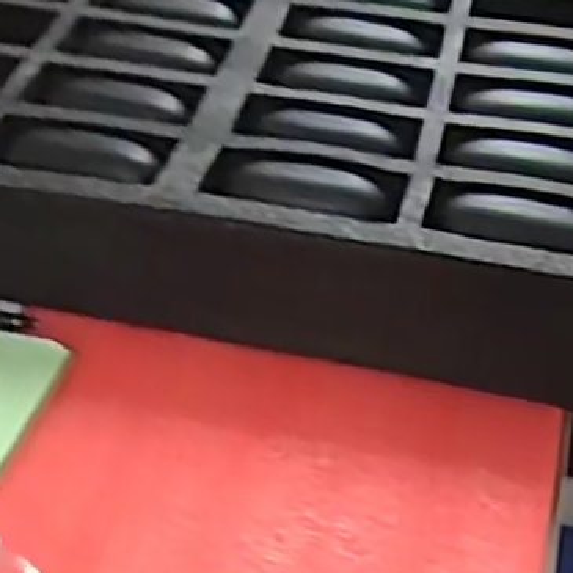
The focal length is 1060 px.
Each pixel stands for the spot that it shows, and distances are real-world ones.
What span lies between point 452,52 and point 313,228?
18.6 cm

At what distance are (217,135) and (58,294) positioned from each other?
0.110 metres

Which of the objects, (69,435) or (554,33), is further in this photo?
(554,33)

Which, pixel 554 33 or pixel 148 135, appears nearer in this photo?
pixel 148 135

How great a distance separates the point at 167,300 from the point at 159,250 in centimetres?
3.0

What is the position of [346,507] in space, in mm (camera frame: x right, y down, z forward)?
(24, 91, 441)

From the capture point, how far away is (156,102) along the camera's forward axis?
543 mm

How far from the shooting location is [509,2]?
25.51 inches

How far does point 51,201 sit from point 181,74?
0.413 feet

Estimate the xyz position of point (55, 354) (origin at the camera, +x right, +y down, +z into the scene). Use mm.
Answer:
(-108, 32, 489)

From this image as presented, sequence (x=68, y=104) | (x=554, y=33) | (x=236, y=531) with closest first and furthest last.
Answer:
(x=236, y=531) < (x=68, y=104) < (x=554, y=33)

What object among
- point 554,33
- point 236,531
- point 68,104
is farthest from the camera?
point 554,33

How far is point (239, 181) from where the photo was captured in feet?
1.613

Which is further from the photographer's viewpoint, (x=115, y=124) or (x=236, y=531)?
(x=115, y=124)

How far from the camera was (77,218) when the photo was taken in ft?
1.578

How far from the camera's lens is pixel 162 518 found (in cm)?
43.5

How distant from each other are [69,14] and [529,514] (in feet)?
1.219

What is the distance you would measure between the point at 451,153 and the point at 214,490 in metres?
0.198

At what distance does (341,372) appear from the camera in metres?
0.492

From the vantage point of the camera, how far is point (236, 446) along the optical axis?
464 mm

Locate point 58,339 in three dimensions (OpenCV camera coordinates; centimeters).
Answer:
(-10.9, 2.6, 50.3)

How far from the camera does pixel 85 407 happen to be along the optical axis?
47.8 cm

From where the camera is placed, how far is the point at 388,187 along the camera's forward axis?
0.498 m
